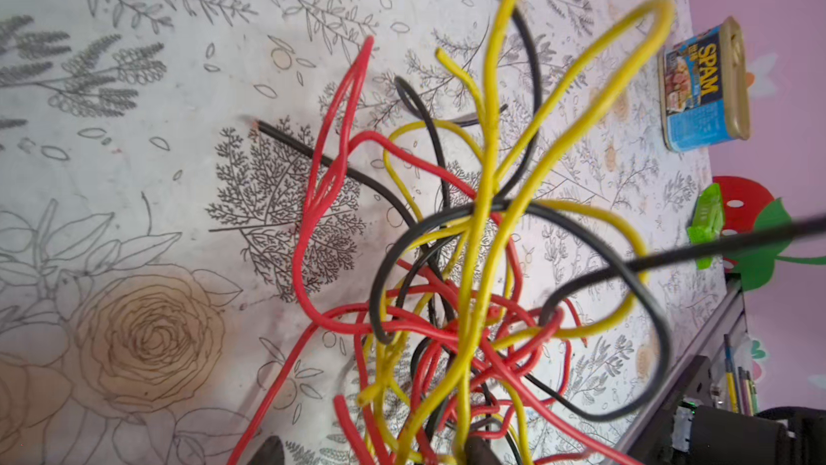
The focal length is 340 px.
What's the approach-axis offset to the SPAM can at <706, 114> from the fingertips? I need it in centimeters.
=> 27 cm
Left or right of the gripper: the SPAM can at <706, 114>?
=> right
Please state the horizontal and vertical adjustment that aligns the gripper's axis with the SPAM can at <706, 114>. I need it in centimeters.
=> right by 31 cm and up by 6 cm
